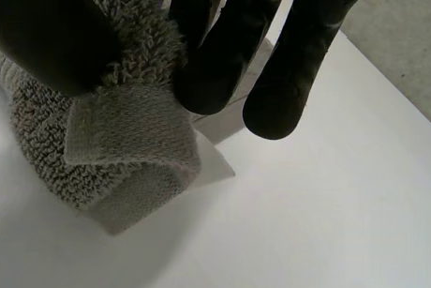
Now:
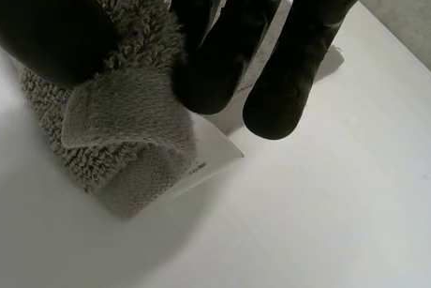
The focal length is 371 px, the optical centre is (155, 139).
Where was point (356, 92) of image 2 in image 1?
[320, 116]
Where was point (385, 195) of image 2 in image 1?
[341, 219]
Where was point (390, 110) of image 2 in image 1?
[353, 132]
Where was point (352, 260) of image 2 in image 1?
[302, 286]
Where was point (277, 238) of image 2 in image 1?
[227, 268]
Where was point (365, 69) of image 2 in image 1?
[331, 92]
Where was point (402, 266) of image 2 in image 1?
out of view
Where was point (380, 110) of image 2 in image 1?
[343, 133]
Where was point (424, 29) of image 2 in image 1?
[393, 50]
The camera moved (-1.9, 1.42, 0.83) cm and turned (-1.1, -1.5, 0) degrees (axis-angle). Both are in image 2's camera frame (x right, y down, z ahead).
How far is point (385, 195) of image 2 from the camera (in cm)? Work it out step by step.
Match in image 1: (341, 219)
Lens distortion: small
Corrected for the turn = (341, 219) rotated by (1.1, 1.5, 0) degrees = (353, 213)
Disparity in x = 353 - 385 = -32 px
Pixels from centre = 353 - 155 = 198 px
Depth = (focal length * move right - pixels from centre * move ahead) / disparity = (371 * (-1.9) - 198 * 0.83) / (-32) = (-704.9 - 164.34) / (-32) = -869.24 / (-32) = 27.2 cm
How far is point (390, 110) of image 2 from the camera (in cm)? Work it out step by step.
Match in image 1: (353, 132)
Lens distortion: small
Corrected for the turn = (353, 132) rotated by (1.1, 1.5, 0) degrees = (366, 125)
Disparity in x = 366 - 390 = -24 px
Pixels from centre = 366 - 155 = 211 px
Depth = (focal length * move right - pixels from centre * move ahead) / disparity = (371 * (-1.9) - 211 * 0.83) / (-24) = (-704.9 - 175.13) / (-24) = -880.03 / (-24) = 36.7 cm
